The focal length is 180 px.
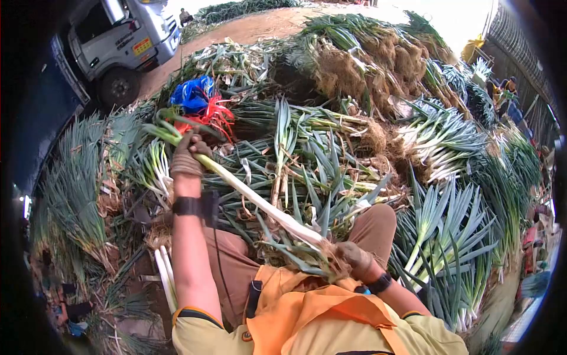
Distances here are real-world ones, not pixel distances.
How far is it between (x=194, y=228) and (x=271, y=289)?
25.1 cm

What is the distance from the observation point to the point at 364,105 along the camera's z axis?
1247 millimetres

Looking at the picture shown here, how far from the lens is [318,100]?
1.254 meters

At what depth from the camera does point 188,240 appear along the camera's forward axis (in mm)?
290

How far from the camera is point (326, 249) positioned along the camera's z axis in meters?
0.329

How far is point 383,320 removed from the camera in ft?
0.560

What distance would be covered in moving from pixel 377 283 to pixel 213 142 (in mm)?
1268

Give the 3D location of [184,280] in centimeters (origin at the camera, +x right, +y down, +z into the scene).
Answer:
(-18.6, 17.0, 24.6)

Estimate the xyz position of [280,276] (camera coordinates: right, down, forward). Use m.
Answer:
(-0.026, 0.264, 0.468)

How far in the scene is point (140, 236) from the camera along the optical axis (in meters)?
0.995

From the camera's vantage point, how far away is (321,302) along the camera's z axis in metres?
0.206

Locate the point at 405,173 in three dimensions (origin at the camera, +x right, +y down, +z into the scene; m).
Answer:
(0.774, -0.064, 1.051)

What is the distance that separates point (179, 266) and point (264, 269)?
279 mm

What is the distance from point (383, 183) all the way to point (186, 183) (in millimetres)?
919

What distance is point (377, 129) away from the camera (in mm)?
985

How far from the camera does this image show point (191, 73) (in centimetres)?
116.4

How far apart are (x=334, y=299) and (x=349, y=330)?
0.187ft

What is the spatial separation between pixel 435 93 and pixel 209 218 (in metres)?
2.239
